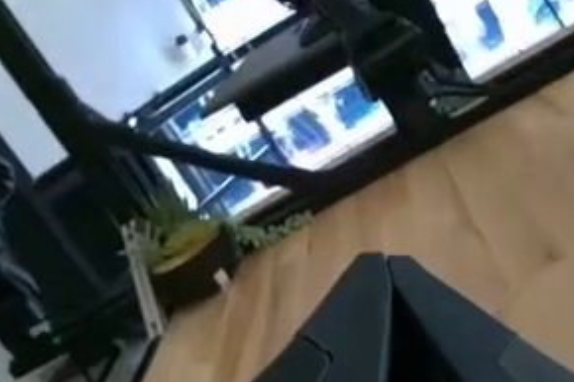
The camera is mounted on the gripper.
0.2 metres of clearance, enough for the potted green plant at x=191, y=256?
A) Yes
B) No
A
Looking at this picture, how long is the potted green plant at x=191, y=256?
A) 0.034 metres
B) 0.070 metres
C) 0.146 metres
C
